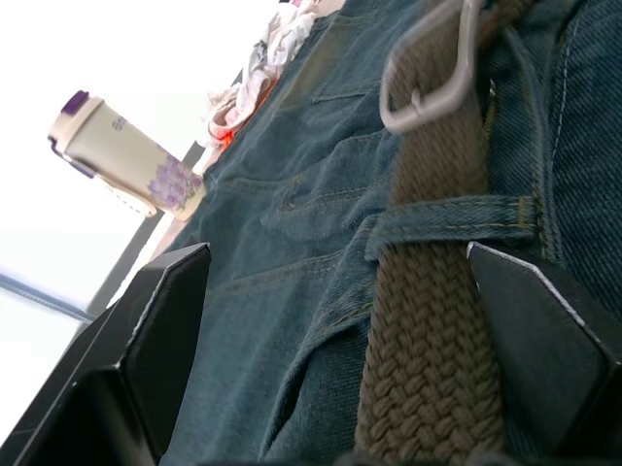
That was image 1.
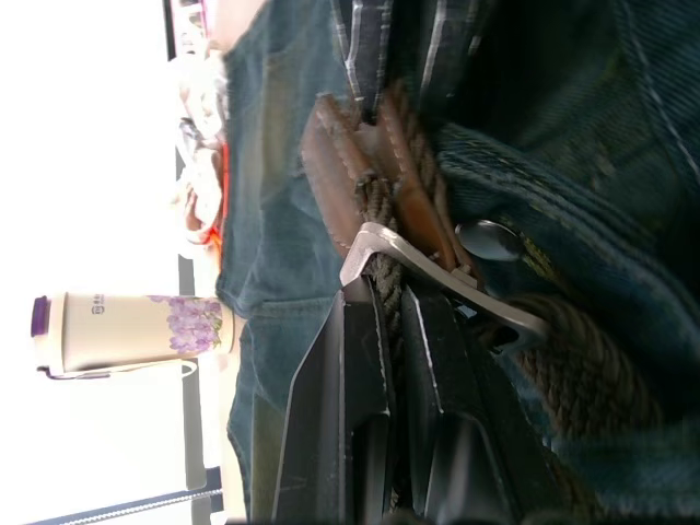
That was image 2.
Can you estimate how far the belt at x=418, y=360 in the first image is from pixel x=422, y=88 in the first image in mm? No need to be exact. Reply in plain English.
About 98 mm apart.

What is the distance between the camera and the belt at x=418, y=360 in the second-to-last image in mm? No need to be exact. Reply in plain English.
I'd estimate 83 mm.

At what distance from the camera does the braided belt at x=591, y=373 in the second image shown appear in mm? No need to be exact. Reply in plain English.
I'd estimate 86 mm.

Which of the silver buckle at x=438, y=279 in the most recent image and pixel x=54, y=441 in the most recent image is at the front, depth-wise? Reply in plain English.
the silver buckle at x=438, y=279 in the most recent image

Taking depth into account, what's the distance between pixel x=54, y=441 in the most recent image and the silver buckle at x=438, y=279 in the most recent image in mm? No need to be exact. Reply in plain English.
About 751 mm apart.

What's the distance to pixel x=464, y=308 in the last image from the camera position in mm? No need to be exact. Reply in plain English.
Somewhere near 85 mm.

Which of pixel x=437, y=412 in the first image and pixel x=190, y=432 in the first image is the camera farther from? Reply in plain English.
Farther: pixel x=190, y=432 in the first image

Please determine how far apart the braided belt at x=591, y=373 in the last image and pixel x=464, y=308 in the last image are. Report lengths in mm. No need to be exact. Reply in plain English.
About 29 mm apart.

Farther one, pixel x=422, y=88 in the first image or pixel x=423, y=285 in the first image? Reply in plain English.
Probably pixel x=422, y=88 in the first image.

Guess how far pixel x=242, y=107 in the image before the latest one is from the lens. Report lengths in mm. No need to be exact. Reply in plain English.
Its depth is about 552 mm.

